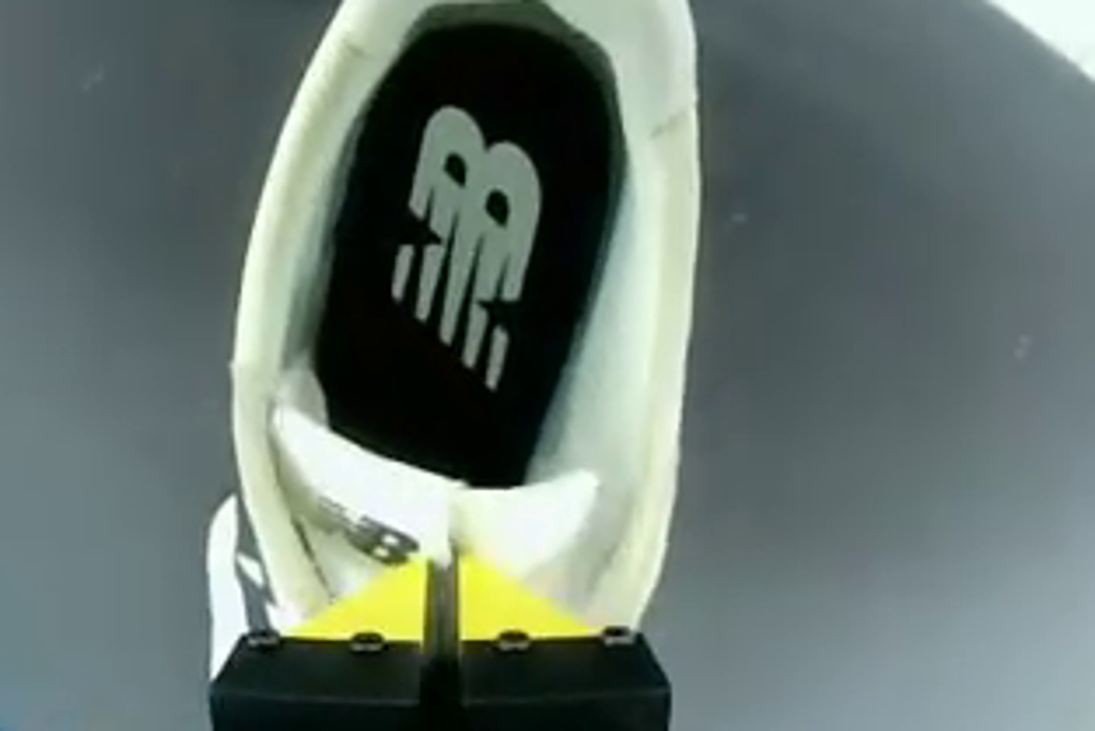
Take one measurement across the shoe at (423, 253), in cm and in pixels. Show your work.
Actual span ≈ 7.3 cm
Edges: (248, 242), (691, 272)
Apparent span = √((691 − 248)² + (272 − 242)²) = 444 px
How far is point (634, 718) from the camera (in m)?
0.072
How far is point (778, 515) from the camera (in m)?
0.219
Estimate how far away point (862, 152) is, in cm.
20.4
